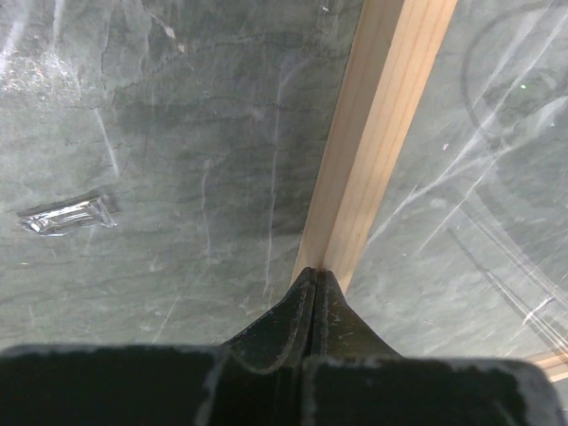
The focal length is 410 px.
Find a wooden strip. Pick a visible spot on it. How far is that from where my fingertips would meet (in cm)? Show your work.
Where the fingertips would meet: pixel (320, 277), depth ≈ 14.9 cm
Wooden strip: pixel (403, 26), depth ≈ 10.6 cm
Ahead = object depth − fingertip depth = 10.6 − 14.9 = -4.3 cm
Right of the fingertips ≈ 2.3 cm
Down from the fingertips ≈ -7.0 cm
Total distance = √(ahead² + right² + down²) = √((-4.3)² + 2.3² + (-7.0)²) = 8.5 cm
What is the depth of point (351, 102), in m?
0.120
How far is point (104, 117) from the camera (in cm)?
10.6
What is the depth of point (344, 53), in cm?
11.7
